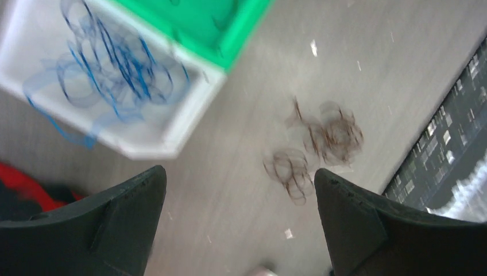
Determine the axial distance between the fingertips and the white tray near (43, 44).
5.2 inches
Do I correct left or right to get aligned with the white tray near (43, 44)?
left
